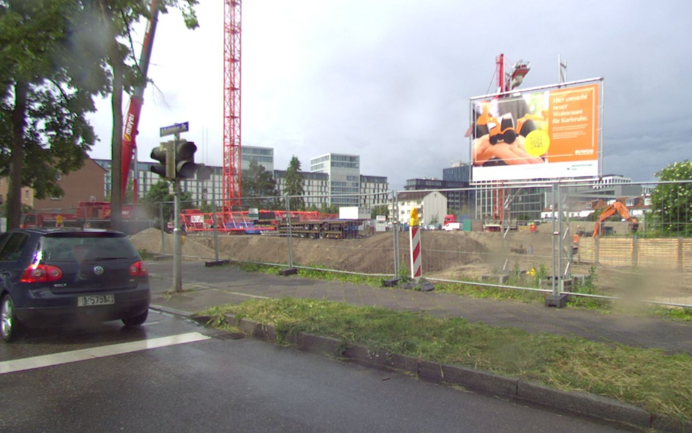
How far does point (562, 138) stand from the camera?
10.4 m

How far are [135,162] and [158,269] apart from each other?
6210 cm

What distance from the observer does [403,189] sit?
32.6 ft

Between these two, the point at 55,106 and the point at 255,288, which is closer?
the point at 255,288

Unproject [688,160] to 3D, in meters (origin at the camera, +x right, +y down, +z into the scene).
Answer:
(25.93, -4.12, 35.25)

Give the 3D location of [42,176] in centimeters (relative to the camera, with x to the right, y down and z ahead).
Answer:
(-1222, -155, 2042)

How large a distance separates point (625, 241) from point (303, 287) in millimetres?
35935

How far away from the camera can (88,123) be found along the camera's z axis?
2065 cm

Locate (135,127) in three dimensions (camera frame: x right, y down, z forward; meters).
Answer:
(-26.46, -10.94, 63.10)

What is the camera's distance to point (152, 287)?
21.2 ft

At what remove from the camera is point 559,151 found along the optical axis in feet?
34.4

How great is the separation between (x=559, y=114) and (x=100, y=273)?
929 centimetres

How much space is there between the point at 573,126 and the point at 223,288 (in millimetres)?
8251

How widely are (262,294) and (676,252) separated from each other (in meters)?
36.9

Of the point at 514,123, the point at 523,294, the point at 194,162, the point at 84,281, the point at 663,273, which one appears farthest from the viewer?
the point at 663,273

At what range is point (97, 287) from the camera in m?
5.91

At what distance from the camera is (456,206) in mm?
9326

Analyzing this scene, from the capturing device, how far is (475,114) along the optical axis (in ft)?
38.8

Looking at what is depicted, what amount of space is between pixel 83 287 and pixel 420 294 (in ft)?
18.7

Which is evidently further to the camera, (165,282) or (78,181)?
(78,181)

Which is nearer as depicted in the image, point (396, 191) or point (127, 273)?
point (127, 273)

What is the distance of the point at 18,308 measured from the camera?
20.5 ft

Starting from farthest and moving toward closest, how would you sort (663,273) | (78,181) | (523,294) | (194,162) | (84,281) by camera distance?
(78,181), (663,273), (194,162), (523,294), (84,281)
